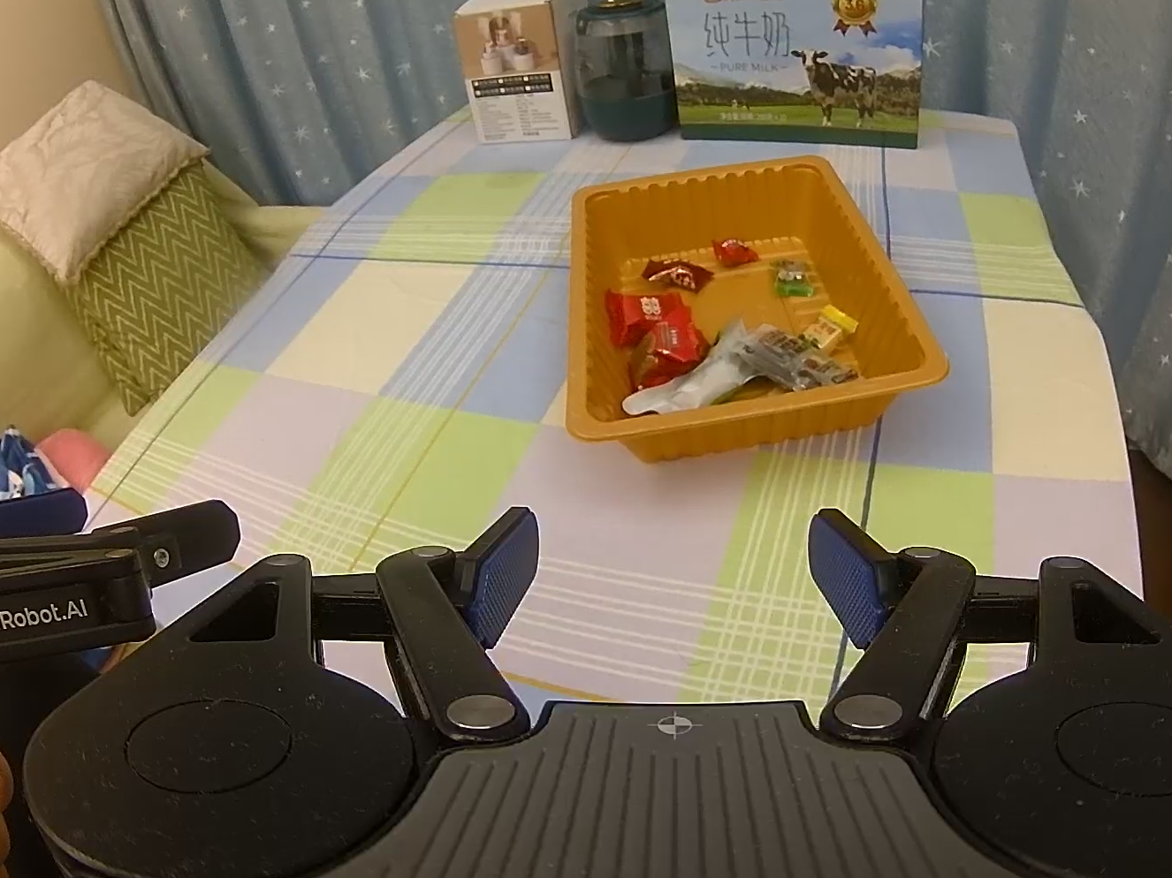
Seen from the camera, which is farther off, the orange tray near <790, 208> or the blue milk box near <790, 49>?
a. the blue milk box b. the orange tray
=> a
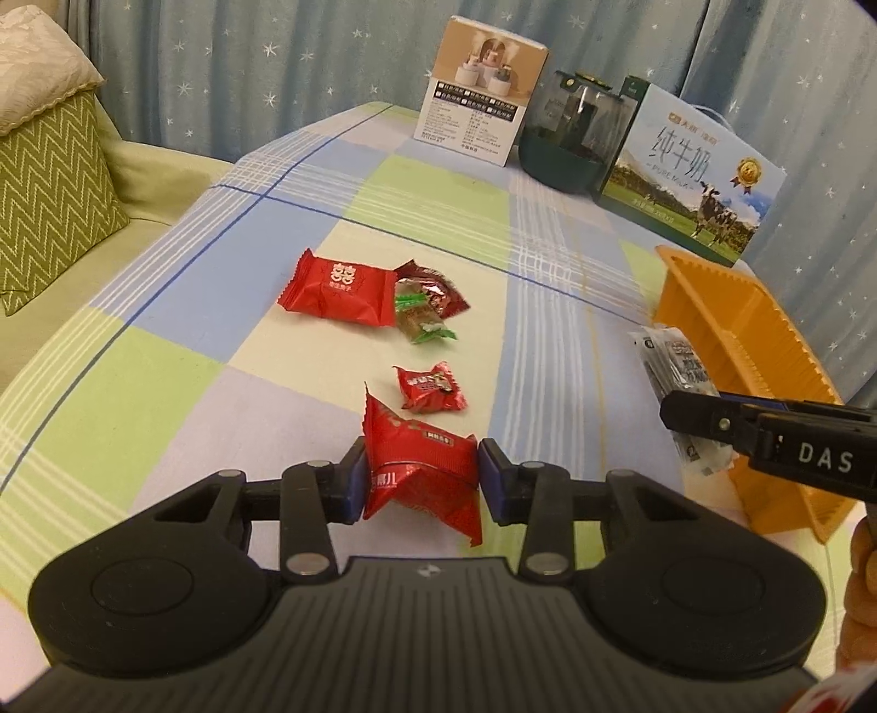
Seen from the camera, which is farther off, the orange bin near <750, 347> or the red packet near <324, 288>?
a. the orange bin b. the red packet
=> a
